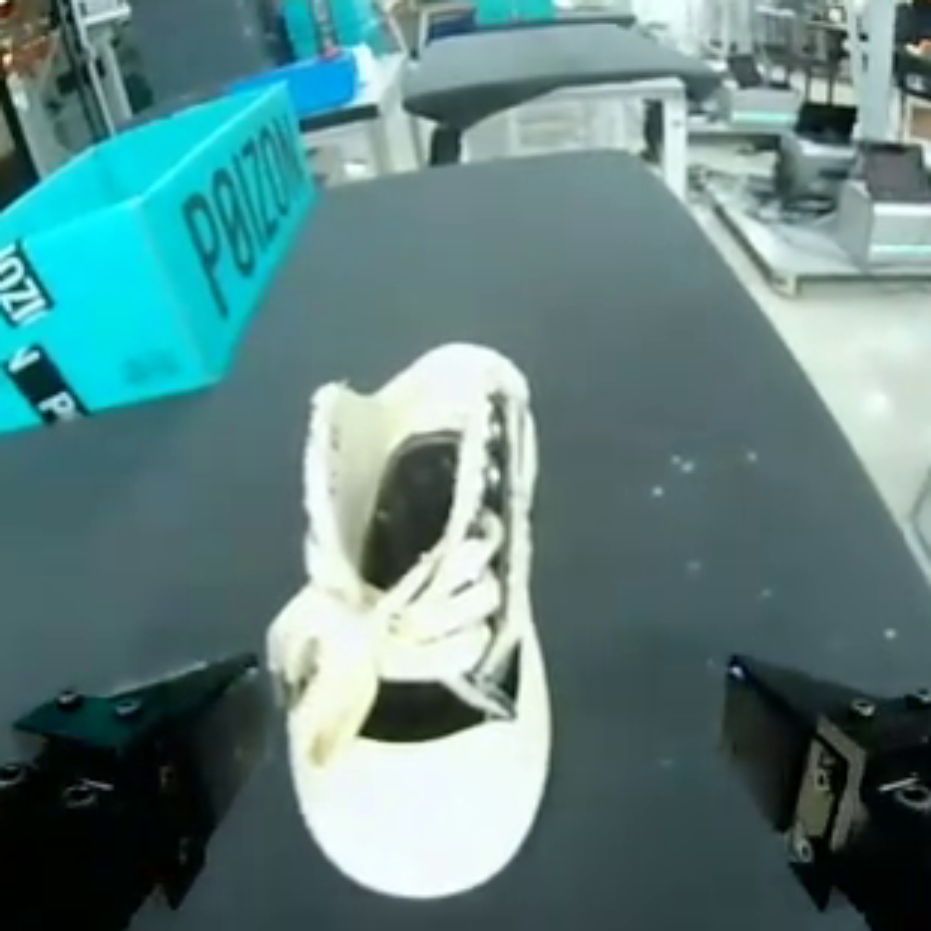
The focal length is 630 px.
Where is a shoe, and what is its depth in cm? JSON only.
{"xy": [417, 609], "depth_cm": 19.2}
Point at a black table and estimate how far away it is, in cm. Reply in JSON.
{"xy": [743, 399], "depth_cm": 36.1}
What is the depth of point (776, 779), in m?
0.082
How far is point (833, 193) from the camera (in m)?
1.999
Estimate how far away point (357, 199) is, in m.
0.697
